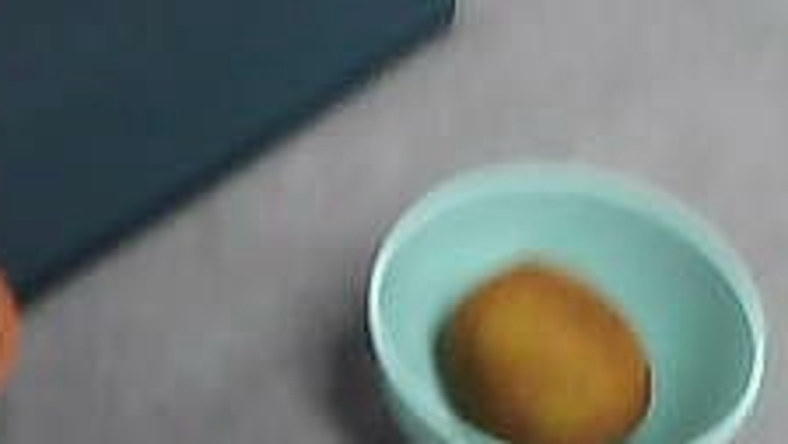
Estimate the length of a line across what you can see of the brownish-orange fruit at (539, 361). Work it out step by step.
Actual size ≈ 6.7 cm
Edge pixels: (471, 294), (620, 442)
Size in pixels = √((620 − 471)² + (442 − 294)²) = 210 px
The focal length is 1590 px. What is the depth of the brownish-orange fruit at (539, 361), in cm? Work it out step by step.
Depth = focal length × actual size / size in pixels = 1590 × 6.7 / 210 = 50.7 cm
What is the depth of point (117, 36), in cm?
59.1
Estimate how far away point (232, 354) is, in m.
0.51
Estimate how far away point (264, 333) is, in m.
0.52
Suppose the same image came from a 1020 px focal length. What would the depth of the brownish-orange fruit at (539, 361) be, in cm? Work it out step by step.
Depth = focal length × actual size / size in pixels = 1020 × 6.7 / 210 = 32.5 cm
